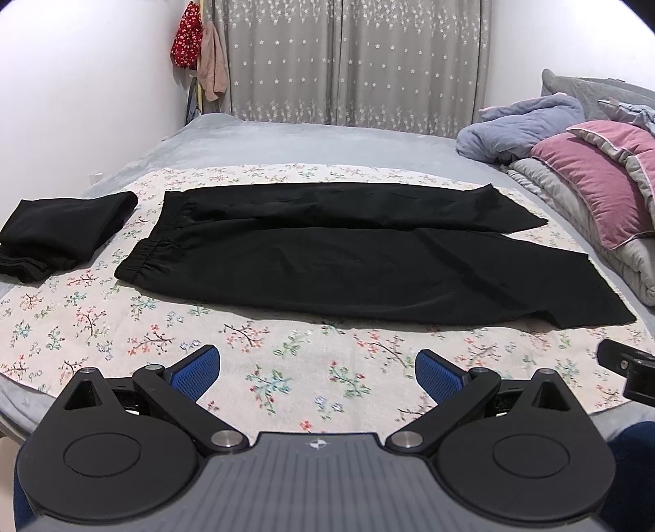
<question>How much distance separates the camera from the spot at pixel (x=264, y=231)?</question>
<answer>Depth: 19.4 in.</answer>
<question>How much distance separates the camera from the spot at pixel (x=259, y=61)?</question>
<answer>Depth: 78.3 in.</answer>
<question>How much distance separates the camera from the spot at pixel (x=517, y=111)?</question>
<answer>Depth: 44.9 in.</answer>
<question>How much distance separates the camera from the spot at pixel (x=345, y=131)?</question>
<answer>Depth: 51.7 in.</answer>
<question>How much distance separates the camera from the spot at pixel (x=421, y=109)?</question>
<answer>Depth: 85.9 in.</answer>
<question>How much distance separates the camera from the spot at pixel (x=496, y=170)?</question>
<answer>Depth: 40.9 in.</answer>
